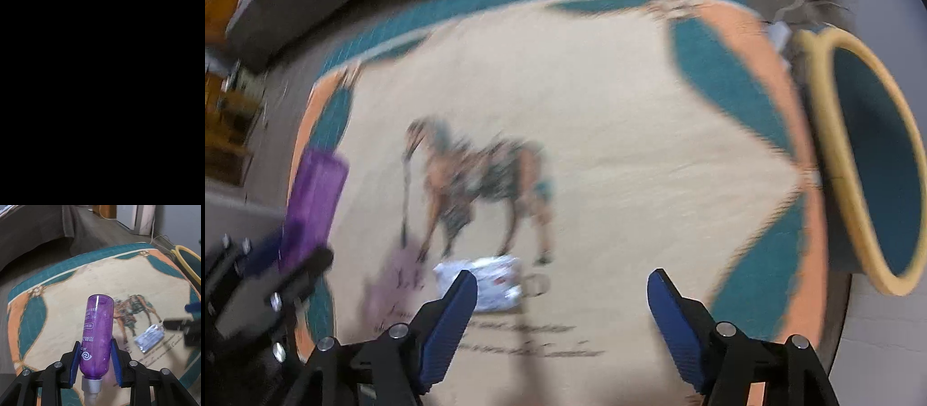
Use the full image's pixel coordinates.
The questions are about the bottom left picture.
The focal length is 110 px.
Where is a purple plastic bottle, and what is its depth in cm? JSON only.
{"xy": [98, 333], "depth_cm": 10.5}
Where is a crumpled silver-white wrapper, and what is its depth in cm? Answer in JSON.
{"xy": [149, 338], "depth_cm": 17.5}
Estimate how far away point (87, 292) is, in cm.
22.9
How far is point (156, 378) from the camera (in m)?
0.06
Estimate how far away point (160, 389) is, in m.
0.05
